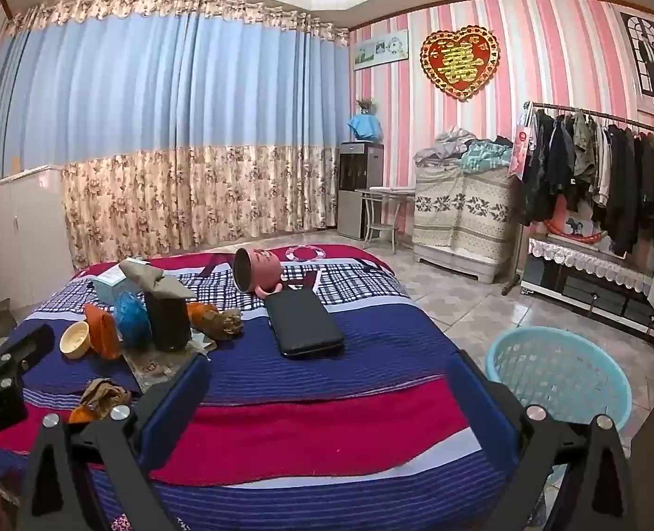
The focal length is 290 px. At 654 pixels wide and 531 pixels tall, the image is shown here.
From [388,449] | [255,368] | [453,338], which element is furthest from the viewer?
[453,338]

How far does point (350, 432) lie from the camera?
222 mm

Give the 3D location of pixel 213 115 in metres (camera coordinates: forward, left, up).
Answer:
(2.154, 1.006, 1.332)

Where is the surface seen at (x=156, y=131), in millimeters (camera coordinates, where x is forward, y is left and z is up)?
(1889, 1414, 1114)

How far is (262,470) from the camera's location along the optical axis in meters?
0.180

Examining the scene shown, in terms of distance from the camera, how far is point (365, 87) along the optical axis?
2795 millimetres

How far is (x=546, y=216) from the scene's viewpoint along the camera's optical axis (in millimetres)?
1559

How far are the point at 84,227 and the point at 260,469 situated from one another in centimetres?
249.5

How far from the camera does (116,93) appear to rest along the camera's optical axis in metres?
1.543

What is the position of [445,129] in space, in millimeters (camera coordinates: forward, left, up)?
(2259, -1081, 1242)

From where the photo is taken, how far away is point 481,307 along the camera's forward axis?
150.4 cm

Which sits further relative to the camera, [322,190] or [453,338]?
[322,190]

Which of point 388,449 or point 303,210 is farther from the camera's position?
point 303,210

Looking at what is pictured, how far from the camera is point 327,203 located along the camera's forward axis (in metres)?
3.152

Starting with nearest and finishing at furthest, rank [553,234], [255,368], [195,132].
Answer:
[255,368] → [553,234] → [195,132]

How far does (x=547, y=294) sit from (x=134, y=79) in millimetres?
3547

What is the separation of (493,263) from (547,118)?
43.53 inches

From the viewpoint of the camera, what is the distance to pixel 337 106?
2899mm

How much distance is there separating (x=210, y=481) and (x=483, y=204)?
6.713ft

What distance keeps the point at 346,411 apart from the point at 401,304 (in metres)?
0.237

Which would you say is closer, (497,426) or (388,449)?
(497,426)

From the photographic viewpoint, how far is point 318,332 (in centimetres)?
35.6

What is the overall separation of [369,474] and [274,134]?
9.397 feet
